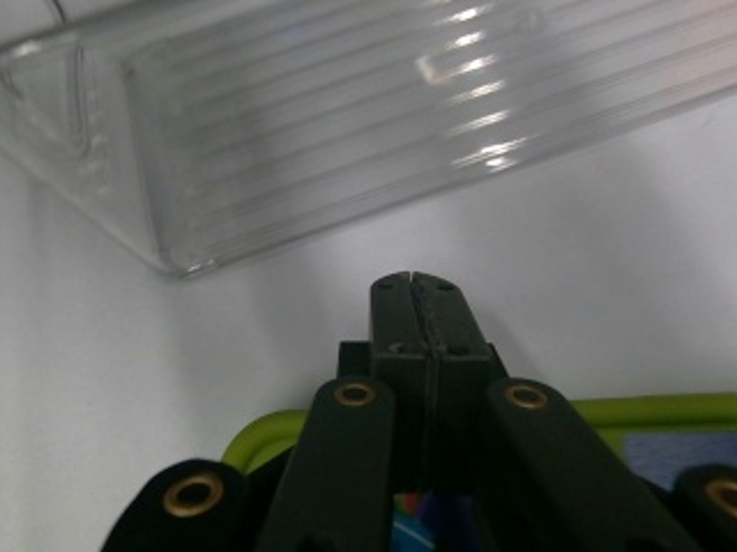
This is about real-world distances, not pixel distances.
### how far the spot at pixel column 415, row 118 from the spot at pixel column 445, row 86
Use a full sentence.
The spot at pixel column 415, row 118 and the spot at pixel column 445, row 86 sit about 0.6in from each other.

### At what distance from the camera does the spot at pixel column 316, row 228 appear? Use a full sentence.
The distance between the camera and the spot at pixel column 316, row 228 comes out to 5.2in.

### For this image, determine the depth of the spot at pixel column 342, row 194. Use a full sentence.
The camera is separated from the spot at pixel column 342, row 194 by 5.3in.

